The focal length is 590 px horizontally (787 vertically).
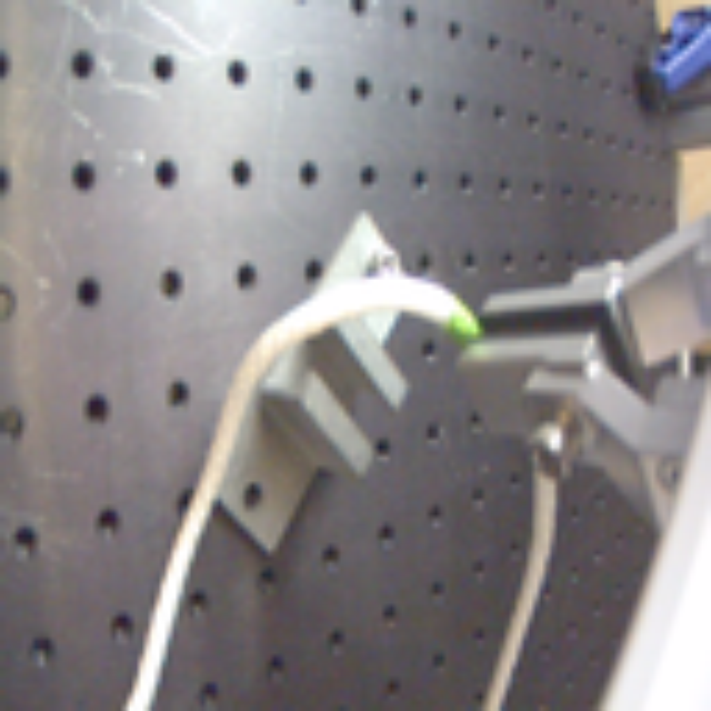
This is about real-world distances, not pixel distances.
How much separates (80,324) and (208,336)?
39 mm

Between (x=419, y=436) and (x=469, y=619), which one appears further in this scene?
(x=469, y=619)

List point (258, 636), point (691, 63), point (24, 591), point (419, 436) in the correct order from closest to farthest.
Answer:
point (24, 591) < point (258, 636) < point (419, 436) < point (691, 63)

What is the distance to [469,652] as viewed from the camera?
0.248 meters

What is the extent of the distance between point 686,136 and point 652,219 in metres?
0.062

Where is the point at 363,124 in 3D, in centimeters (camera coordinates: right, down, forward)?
(0.1, -6.4, 20.5)

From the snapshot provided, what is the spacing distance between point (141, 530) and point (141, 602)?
17mm

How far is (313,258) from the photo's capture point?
0.639 ft

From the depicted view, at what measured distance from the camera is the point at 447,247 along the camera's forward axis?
230mm

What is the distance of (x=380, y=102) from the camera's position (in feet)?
0.685

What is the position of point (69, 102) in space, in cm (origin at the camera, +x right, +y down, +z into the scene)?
(-8.2, -5.4, 14.4)

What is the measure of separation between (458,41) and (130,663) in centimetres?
21.7

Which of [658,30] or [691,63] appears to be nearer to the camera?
[691,63]

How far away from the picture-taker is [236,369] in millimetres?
179

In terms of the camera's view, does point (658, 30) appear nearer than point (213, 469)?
No

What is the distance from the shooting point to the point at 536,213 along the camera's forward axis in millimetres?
265

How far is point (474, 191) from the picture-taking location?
24.0 cm

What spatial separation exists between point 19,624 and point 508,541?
0.204 metres

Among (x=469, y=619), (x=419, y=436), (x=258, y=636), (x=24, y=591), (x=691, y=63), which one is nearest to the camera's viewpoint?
(x=24, y=591)

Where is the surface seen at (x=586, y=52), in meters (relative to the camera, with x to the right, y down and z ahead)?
(0.125, -0.129, 0.292)

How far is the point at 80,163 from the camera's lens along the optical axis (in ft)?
0.492

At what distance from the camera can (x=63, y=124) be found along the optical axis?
5.67 inches

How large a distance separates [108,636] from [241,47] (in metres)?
0.144
